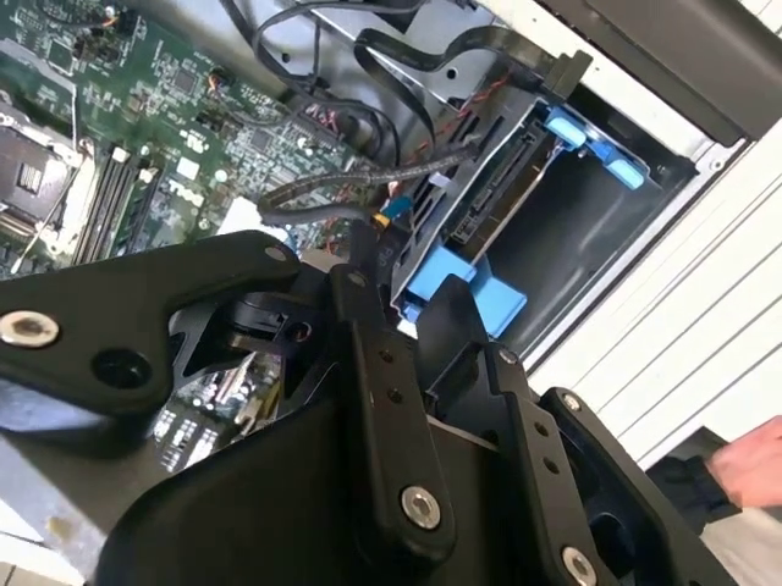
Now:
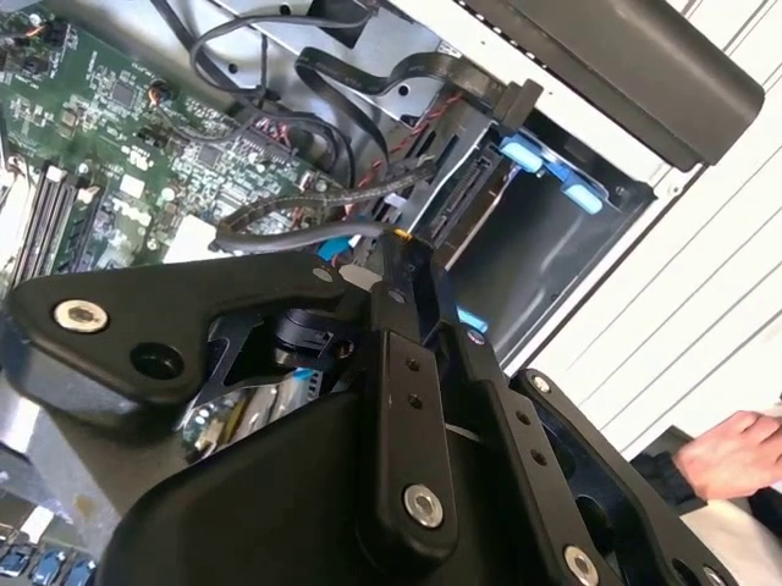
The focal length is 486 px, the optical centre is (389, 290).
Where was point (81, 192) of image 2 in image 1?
[142, 172]
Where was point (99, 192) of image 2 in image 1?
[158, 173]
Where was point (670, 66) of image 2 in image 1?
[715, 43]
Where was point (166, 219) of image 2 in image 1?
[218, 200]
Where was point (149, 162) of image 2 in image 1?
[205, 146]
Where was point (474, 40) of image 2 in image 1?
[526, 18]
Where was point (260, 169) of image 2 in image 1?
[308, 153]
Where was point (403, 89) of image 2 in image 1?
[451, 73]
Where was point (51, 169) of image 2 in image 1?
[117, 150]
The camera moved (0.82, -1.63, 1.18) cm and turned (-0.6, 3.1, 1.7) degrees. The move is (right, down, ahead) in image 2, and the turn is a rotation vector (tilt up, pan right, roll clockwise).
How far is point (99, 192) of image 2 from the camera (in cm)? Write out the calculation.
Match in image 1: (158, 173)
Lens distortion: small
Corrected for the turn = (158, 173) rotated by (0.6, -3.1, -1.7) degrees = (121, 172)
Shift in x = 121 − 99 = 22 px
Pixels from centre = 121 − 389 = -268 px
Depth = (focal length × move right − pixels from centre × move ahead) ÷ shift = (486 × 0.82 − (-268) × 1.18) ÷ 22 = (398.52 − (-316.24)) ÷ 22 = 714.76 ÷ 22 = 32.5 cm
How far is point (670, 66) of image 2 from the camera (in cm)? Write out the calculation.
Match in image 1: (715, 43)
Lens distortion: small
Corrected for the turn = (715, 43) rotated by (0.6, -3.1, -1.7) degrees = (673, 36)
Shift in y = 36 − 66 = -30 px
Pixels from centre = 36 − 290 = -254 px
Depth = (focal length × move down − pixels from centre × move ahead) ÷ shift = (486 × (-1.63) − (-254) × 1.18) ÷ (-30) = (-792.18 − (-299.72)) ÷ (-30) = -492.46 ÷ (-30) = 16.4 cm
